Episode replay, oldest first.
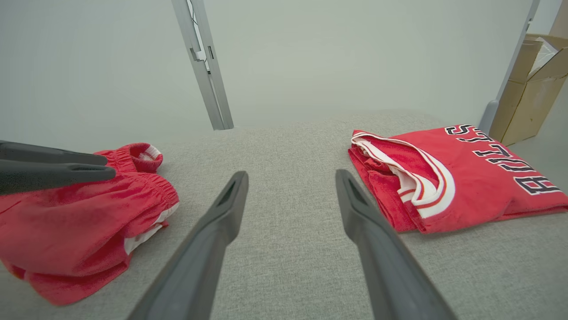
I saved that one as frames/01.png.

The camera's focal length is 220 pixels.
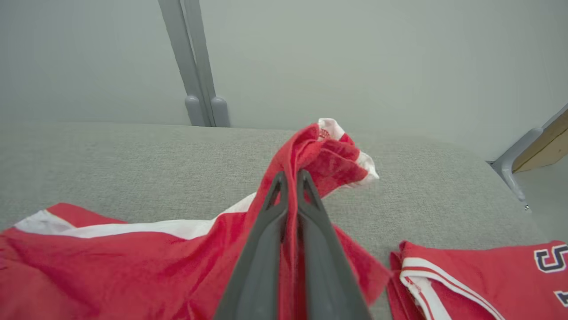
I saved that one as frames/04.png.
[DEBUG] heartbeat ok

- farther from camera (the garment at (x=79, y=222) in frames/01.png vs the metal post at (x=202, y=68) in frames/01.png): The metal post.
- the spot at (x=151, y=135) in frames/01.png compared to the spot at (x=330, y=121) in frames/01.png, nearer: The spot at (x=330, y=121) in frames/01.png.
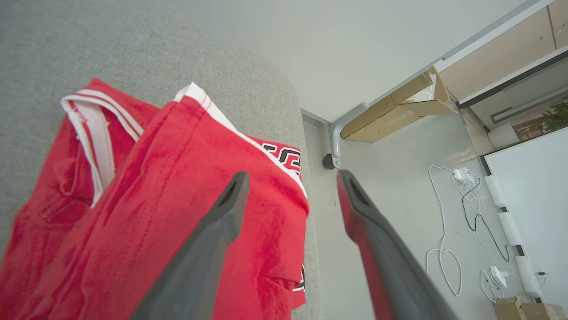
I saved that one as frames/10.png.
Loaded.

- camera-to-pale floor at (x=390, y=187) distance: 51.8 inches.
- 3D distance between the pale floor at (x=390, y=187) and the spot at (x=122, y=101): 55.5 inches.
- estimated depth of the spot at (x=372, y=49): 24.6 inches.
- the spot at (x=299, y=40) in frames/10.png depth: 23.6 inches.
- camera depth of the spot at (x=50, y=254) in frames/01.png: 6.6 inches.
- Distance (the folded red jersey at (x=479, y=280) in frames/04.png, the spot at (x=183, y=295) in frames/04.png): 9.4 inches.
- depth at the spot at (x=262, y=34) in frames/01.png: 24.7 inches.
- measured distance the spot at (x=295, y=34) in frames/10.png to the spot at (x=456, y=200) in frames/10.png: 81.6 inches.
